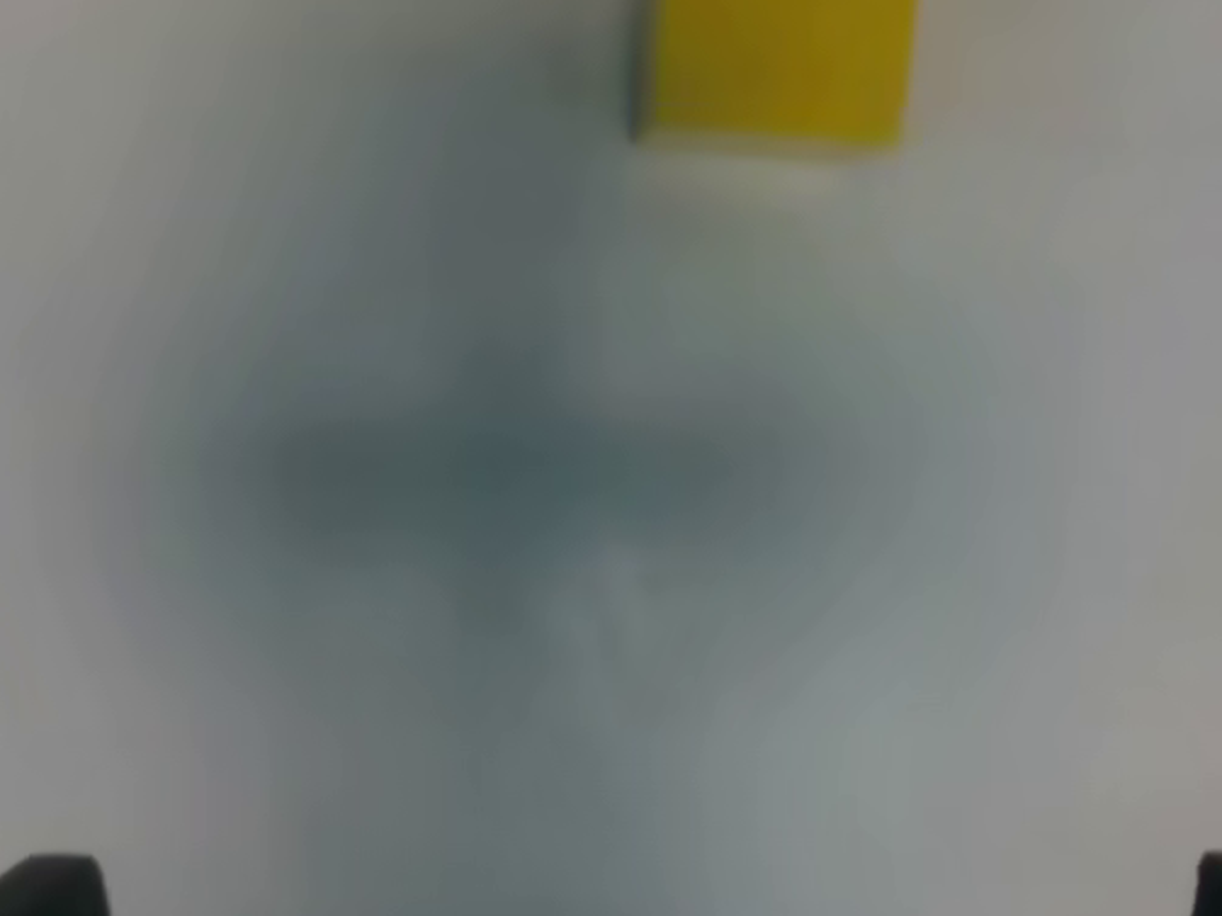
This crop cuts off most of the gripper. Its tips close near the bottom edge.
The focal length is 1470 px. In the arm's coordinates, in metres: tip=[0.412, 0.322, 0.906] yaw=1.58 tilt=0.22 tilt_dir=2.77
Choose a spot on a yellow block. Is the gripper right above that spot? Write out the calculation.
Yellow block: at (776, 42)
Where the gripper would land: (570, 533)
Gap right in the image: about 0.032 m
Gap up in the image: about 0.085 m
Image right, in the arm's axes = (cos(yaw), sin(yaw)) = (cos(1.58), sin(1.58)) = (-0.009, 1.000)
Image up, in the arm's axes = (-sin(yaw), cos(yaw)) = (-1.000, -0.009)
Move = gap right * image right + gap up * image up = 0.032 * (-0.009, 1.000) + 0.085 * (-1.000, -0.009) = (-0.085, 0.031) m
New position = tip + move = (0.412, 0.322) + (-0.085, 0.031) = (0.327, 0.353) m
Length of the move = sqrt((-0.085)^2 + 0.031^2) = 0.090 m
Lined up (within 0.02 m)? 0.090 >= 0.02, so no
